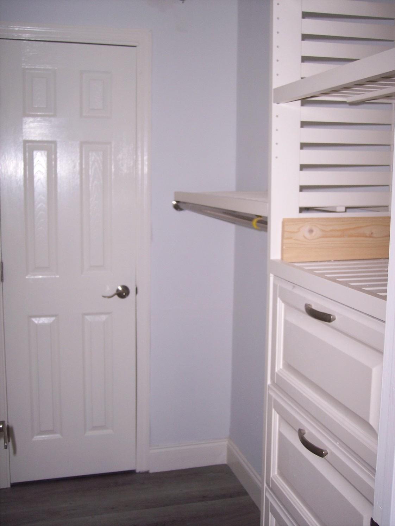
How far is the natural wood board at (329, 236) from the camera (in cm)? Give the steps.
Edge pixels: (281, 240), (389, 238)
Real size ≈ 27.5 cm
Apparent size = √((389 − 281)² + (240 − 238)²) = 108 px
Focal length ≈ 590 px
Distance = focal length × real size / apparent size = 590 × 27.5 / 108 = 150.2 cm
